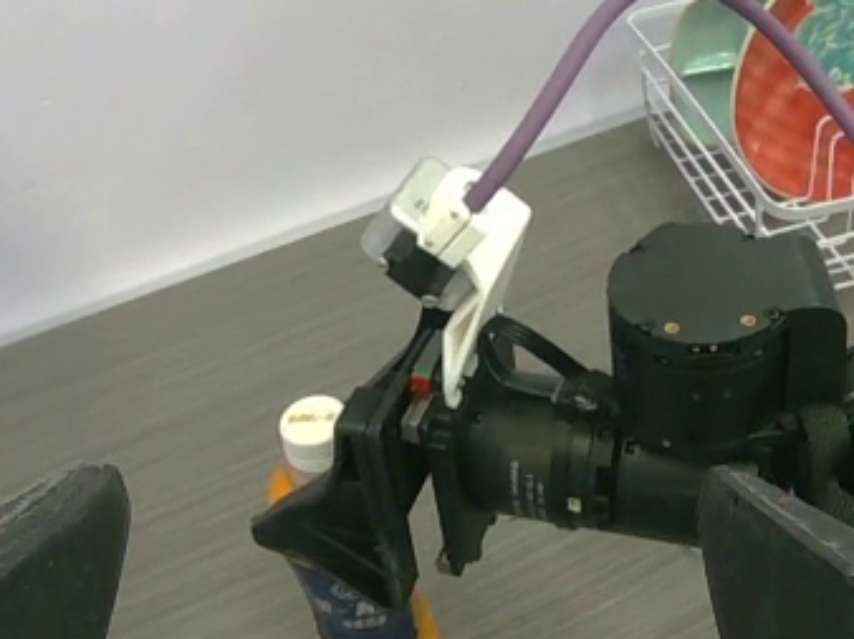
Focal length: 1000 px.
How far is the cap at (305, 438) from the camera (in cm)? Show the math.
Real size ≈ 3.4 cm
Endpoints: (299, 475), (314, 395)
Apparent size = sqrt((314 - 299)^2 + (475 - 395)^2) = 81 px
Distance = focal length * real size / apparent size = 1000 * 3.4 / 81 = 42.0 cm
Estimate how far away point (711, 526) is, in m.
0.143
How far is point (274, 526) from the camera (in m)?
0.414
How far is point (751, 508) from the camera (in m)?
0.126
